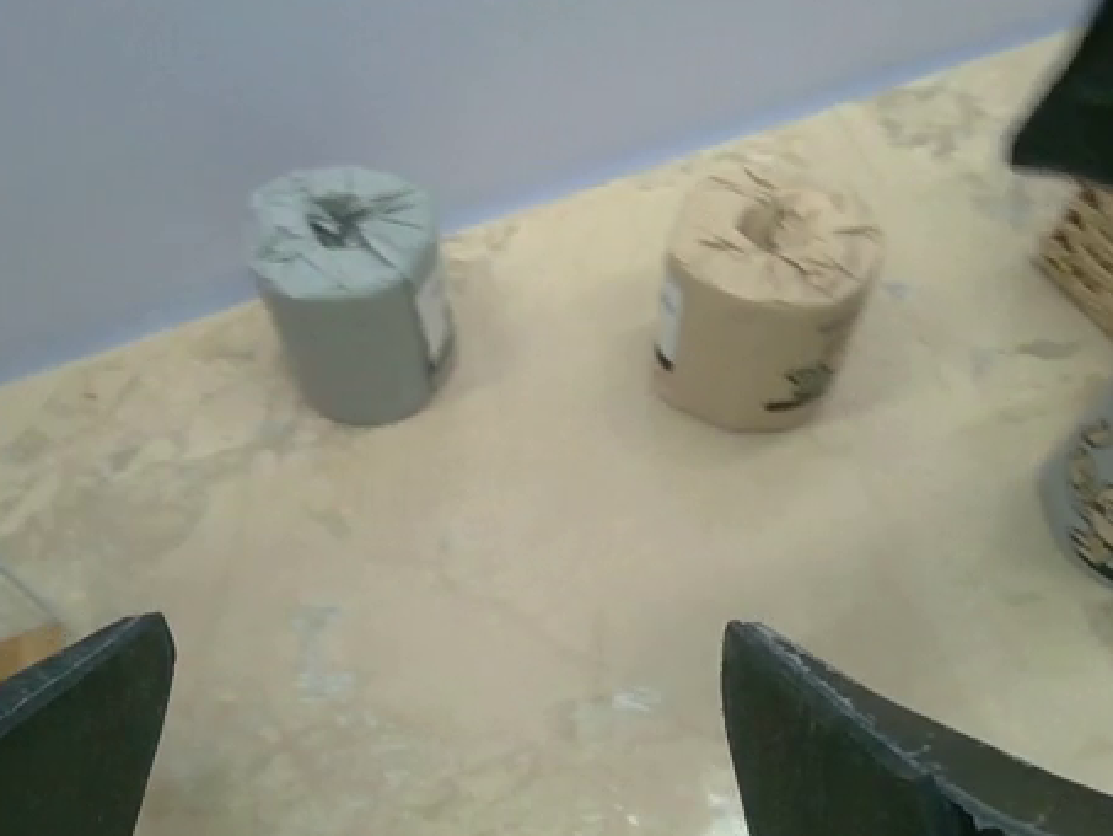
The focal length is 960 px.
Direction check: does moving the tan roll at pixel (770, 264) to the grey roll at pixel (345, 239) mean going left or right in the image?
(1) right
(2) left

2

width of the grey roll at pixel (345, 239) more than 5.7 inches?
(1) No
(2) Yes

1

Given a 7 inches finger opening, is the tan roll at pixel (770, 264) narrow enough?
(1) No
(2) Yes

2

